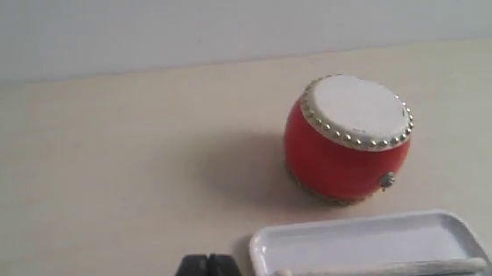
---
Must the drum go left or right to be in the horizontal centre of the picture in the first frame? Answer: left
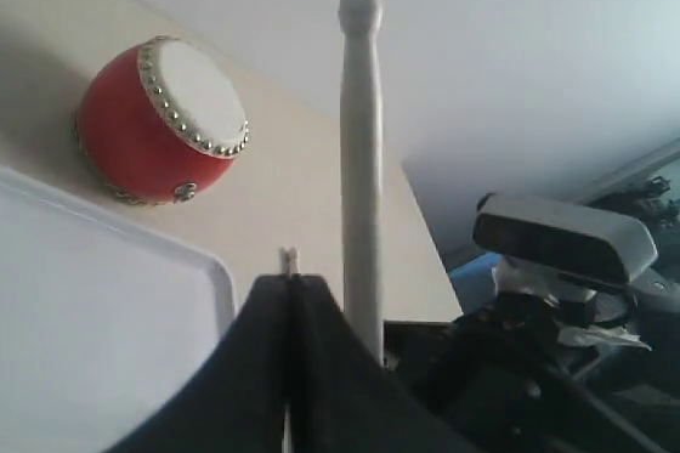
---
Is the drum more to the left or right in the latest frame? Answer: left
